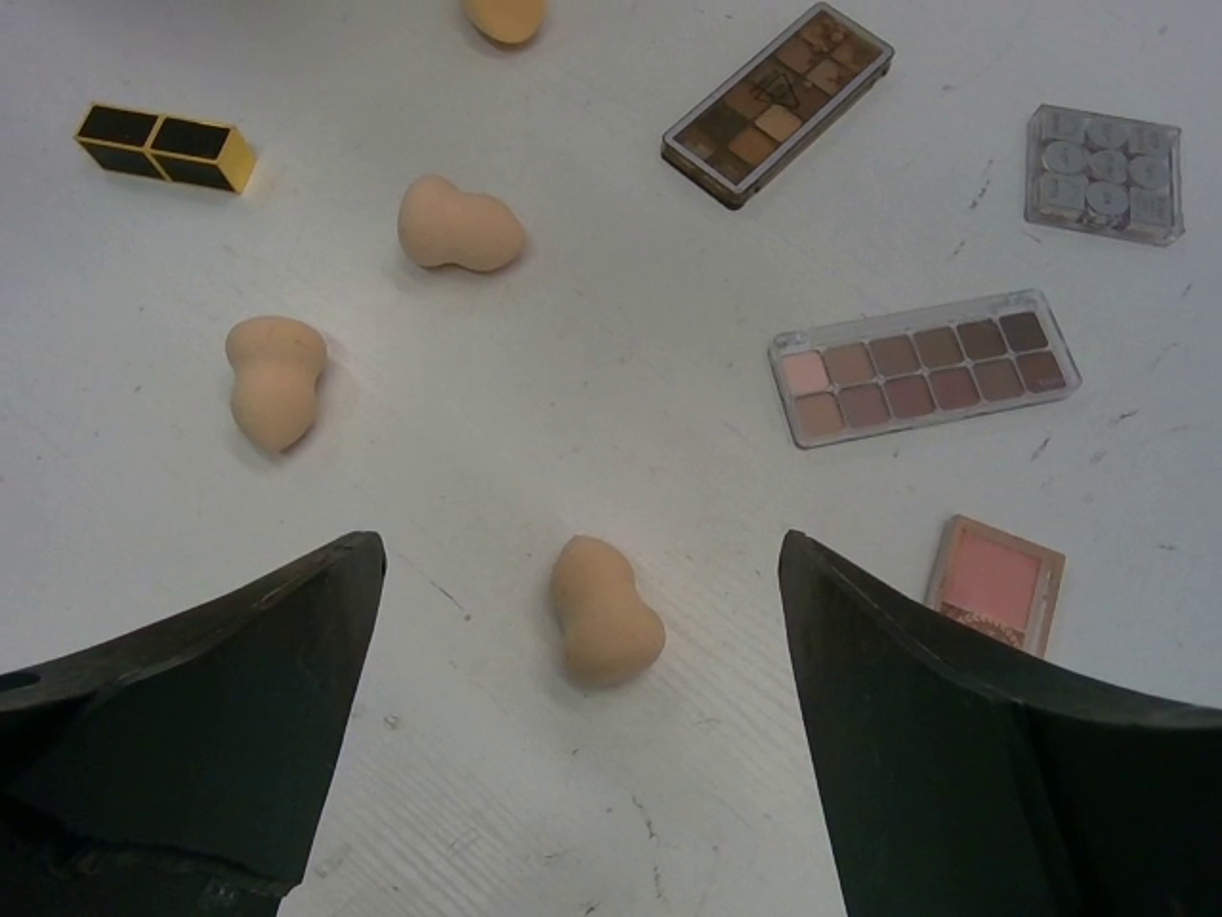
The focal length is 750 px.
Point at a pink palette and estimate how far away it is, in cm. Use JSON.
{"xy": [995, 581], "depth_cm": 30.2}
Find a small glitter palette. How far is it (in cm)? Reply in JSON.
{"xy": [1100, 170], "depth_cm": 36.5}
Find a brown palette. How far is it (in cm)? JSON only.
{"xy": [808, 77], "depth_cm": 38.4}
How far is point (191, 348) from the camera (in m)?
0.339
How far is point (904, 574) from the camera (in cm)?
30.7
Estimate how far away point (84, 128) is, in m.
0.352
